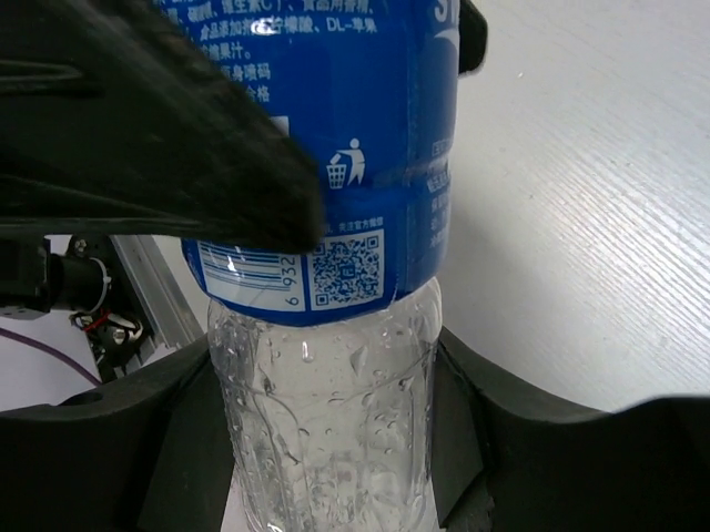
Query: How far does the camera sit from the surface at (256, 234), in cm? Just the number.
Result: 6.4
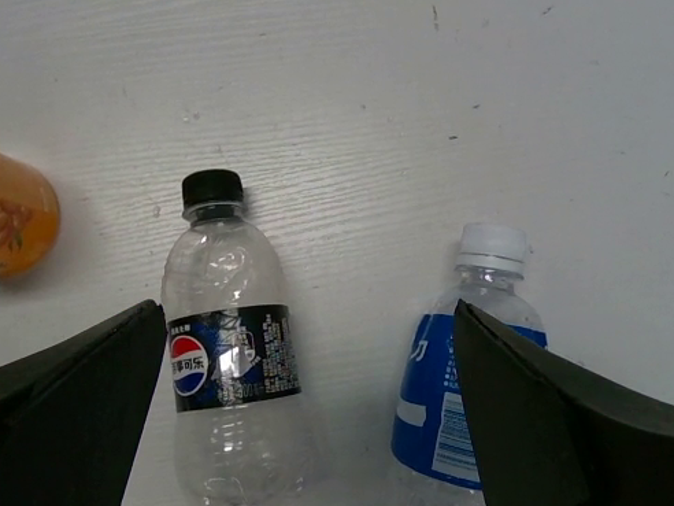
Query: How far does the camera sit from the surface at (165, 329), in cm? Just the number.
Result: 15.4
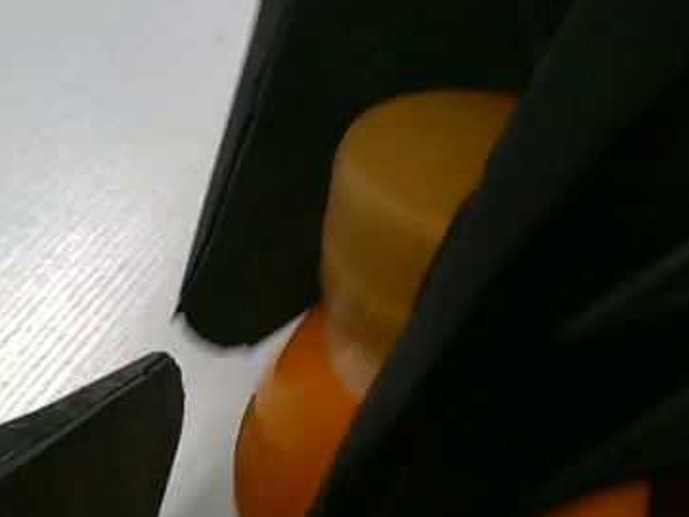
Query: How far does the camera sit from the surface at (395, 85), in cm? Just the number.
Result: 9.8
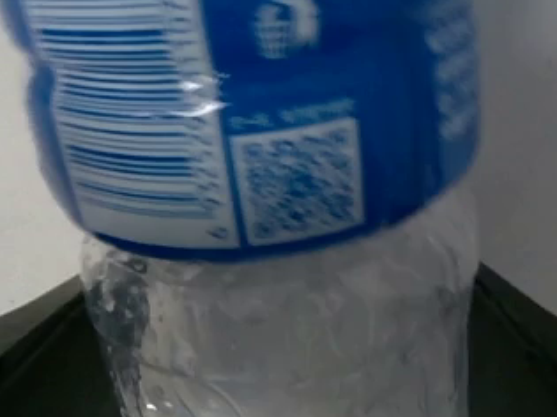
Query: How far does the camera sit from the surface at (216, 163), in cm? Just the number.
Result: 8.7
